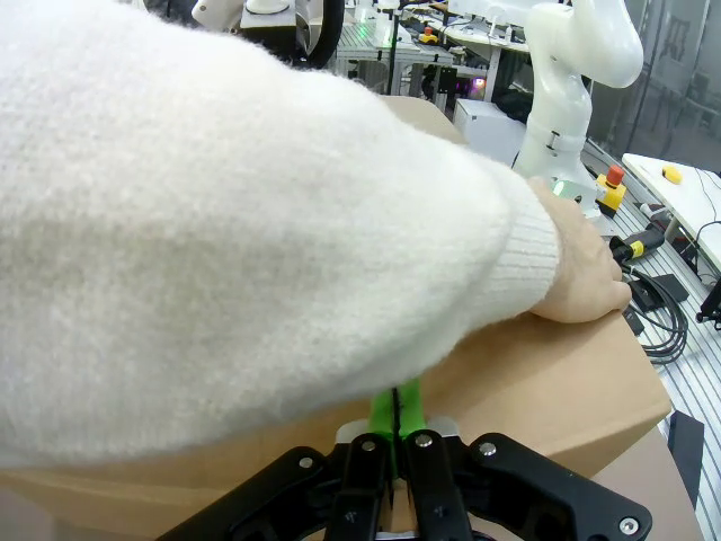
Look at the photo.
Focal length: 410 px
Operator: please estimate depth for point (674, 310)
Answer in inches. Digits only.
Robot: 21.1
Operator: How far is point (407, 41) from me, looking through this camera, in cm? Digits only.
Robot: 188.4
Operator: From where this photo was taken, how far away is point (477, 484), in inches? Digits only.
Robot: 3.7
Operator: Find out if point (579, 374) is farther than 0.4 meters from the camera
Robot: nope
